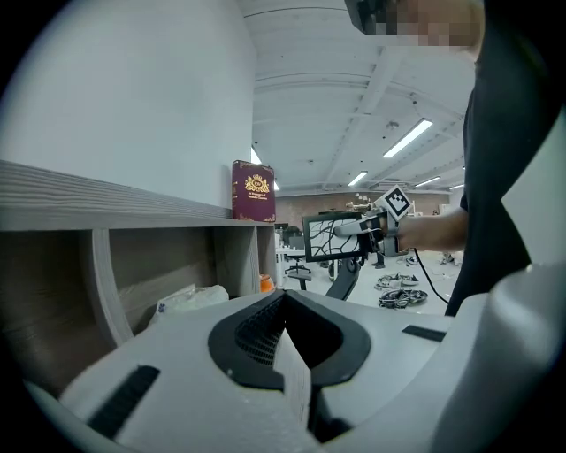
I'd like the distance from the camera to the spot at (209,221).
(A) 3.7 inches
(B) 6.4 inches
B
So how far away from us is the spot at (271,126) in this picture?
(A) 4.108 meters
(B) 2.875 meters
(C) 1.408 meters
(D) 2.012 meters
D
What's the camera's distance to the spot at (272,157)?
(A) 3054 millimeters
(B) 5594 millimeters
A
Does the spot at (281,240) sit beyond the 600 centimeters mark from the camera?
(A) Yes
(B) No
B
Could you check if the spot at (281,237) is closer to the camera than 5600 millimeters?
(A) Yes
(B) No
A
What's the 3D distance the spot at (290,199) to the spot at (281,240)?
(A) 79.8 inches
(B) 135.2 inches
A
